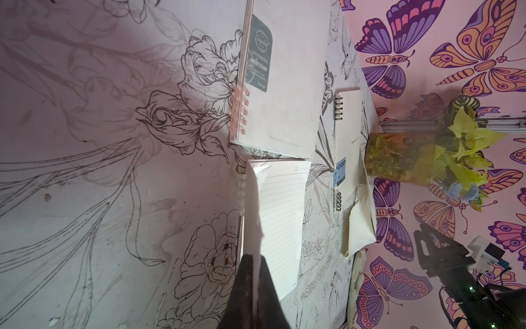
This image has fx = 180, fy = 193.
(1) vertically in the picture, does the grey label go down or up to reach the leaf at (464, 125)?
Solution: down
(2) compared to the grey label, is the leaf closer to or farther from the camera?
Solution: farther
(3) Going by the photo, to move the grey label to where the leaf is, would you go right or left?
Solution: right
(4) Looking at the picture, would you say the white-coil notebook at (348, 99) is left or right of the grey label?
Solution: right
